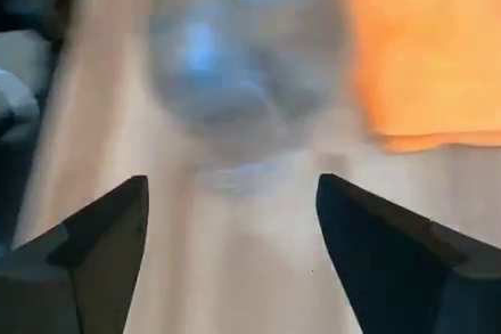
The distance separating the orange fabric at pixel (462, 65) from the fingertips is 26.2 cm.
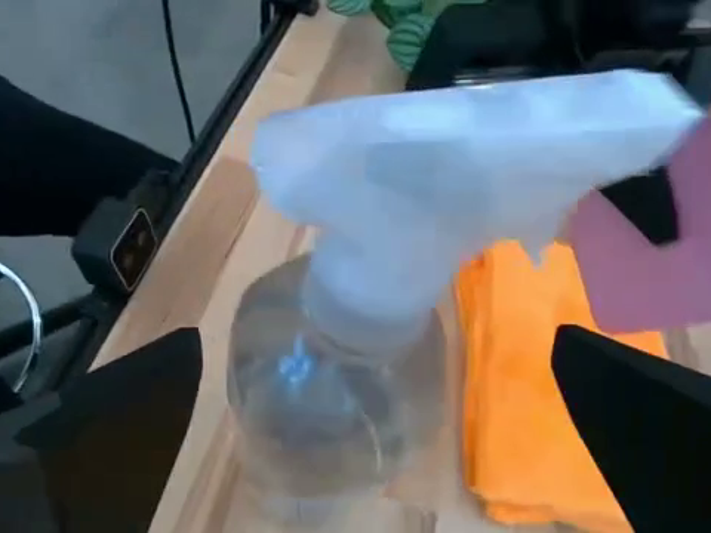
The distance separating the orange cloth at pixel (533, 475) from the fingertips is 23.2 cm.
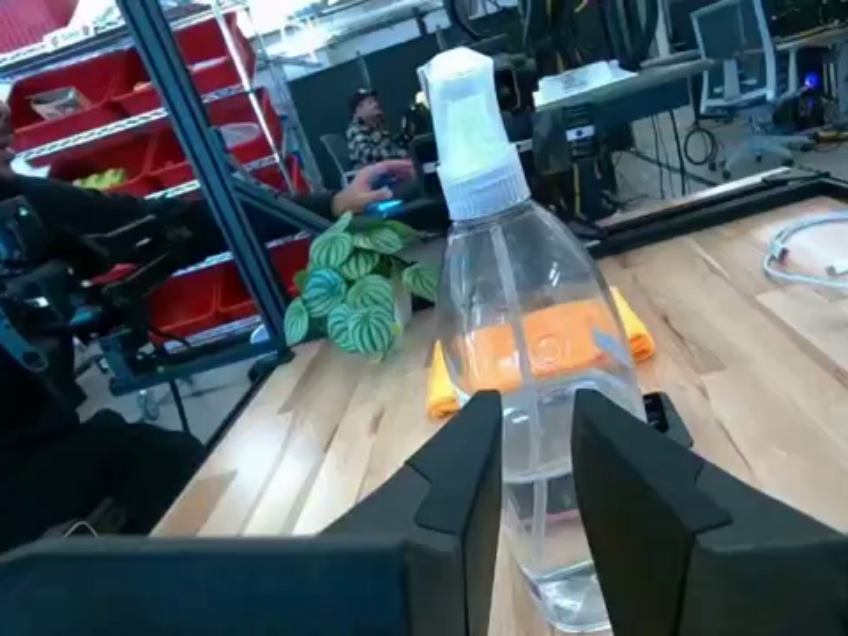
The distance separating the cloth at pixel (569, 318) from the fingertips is 5.7 cm.
